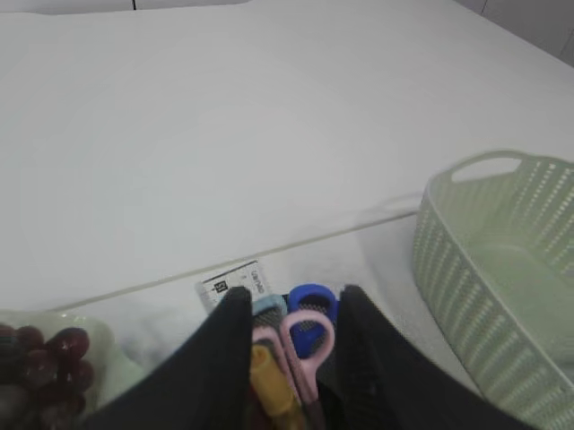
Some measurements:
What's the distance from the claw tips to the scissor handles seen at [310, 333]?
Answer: About 0.114 m.
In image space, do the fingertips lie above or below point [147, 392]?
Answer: Above.
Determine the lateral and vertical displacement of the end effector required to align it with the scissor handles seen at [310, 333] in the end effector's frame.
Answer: 0.009 m right, then 0.073 m down.
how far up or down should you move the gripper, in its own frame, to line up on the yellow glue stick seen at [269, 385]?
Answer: 0.070 m down.
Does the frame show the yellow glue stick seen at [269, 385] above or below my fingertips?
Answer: Below.
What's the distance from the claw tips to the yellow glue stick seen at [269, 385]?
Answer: About 0.085 m.
